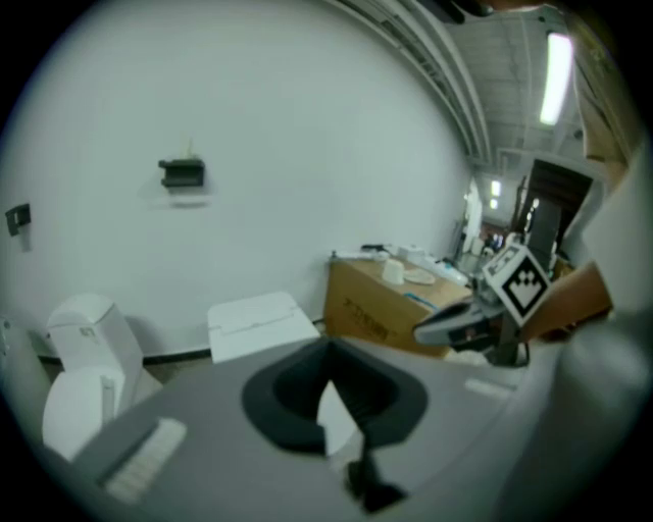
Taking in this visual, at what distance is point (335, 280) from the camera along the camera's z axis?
1.015 m

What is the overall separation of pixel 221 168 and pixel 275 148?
0.261m

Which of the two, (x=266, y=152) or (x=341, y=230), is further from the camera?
(x=341, y=230)

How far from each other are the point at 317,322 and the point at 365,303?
1.807ft

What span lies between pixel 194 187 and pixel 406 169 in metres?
1.506

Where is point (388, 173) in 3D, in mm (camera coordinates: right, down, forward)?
(469, -689, 1048)

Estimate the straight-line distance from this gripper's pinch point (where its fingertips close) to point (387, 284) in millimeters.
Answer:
657

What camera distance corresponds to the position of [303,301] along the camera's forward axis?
104.0 cm

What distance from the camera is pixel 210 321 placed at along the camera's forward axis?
505mm

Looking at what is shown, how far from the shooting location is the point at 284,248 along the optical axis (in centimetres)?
81.8

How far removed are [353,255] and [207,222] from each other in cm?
82.1

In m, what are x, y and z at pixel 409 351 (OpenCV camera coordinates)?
(0.363, 0.395, 0.578)

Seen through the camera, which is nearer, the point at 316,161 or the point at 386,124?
the point at 316,161

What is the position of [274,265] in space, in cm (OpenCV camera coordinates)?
(-29.1, 1.7, 82.3)

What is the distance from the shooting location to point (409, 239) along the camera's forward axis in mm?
1573

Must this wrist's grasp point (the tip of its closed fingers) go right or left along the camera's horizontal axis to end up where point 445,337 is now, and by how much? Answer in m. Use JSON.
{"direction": "right", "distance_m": 0.145}

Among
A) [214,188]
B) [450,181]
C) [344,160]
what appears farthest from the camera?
[450,181]

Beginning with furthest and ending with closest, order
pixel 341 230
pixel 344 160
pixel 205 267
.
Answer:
1. pixel 341 230
2. pixel 344 160
3. pixel 205 267

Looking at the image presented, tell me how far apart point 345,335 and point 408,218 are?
1256mm

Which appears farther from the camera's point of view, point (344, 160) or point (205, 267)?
point (344, 160)

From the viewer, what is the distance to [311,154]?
70.1 cm

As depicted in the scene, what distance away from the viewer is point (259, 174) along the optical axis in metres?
0.612

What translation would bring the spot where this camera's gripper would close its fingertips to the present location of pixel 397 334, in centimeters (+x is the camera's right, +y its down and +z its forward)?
(31.2, 28.0, 52.2)

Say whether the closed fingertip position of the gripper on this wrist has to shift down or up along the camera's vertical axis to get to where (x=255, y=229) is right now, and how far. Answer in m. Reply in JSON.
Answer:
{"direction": "up", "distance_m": 0.212}

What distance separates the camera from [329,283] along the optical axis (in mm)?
1076

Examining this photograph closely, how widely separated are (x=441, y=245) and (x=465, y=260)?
4.769 ft

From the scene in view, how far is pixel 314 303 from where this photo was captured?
110.8 cm
